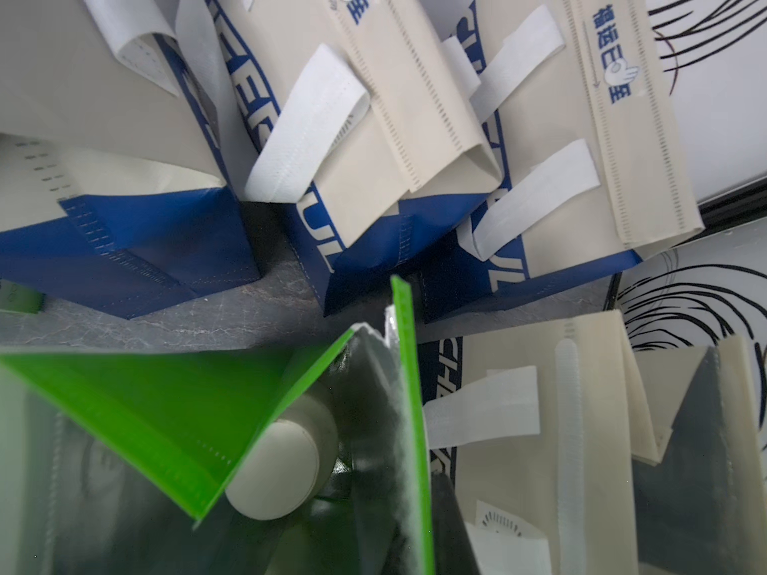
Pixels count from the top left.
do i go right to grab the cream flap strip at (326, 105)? no
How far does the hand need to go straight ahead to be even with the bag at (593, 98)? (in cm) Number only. 15.5
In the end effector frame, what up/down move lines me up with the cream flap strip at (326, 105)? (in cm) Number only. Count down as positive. -9.3
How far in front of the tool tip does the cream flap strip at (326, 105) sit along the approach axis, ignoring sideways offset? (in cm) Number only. 10.2
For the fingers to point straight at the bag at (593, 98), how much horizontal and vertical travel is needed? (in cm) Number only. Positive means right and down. 9.1, -9.8
